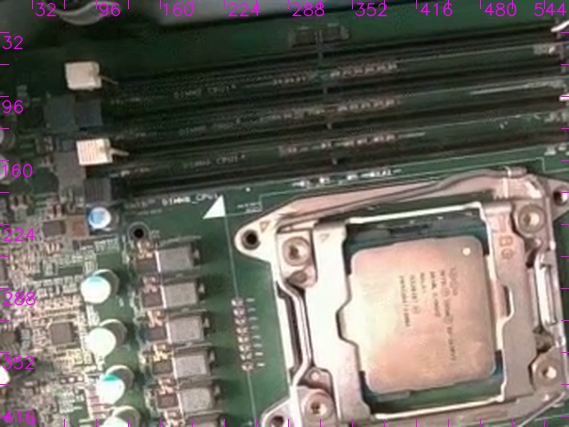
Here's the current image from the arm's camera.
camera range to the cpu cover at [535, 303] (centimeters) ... 18.7
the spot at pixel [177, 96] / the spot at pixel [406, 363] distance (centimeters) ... 10.1
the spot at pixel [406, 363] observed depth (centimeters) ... 18.7
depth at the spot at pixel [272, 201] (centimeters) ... 19.5
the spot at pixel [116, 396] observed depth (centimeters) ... 19.2
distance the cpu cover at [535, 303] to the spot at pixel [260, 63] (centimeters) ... 10.7
